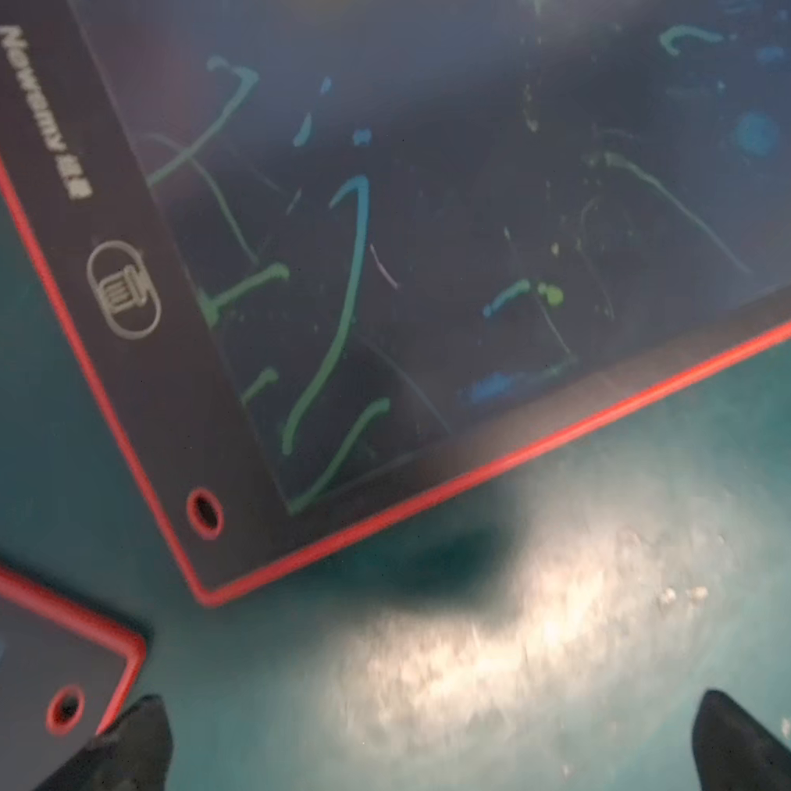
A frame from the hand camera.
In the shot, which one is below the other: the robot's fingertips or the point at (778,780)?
the point at (778,780)
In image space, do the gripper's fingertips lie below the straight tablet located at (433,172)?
yes
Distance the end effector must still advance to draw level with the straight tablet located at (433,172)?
0.075 m
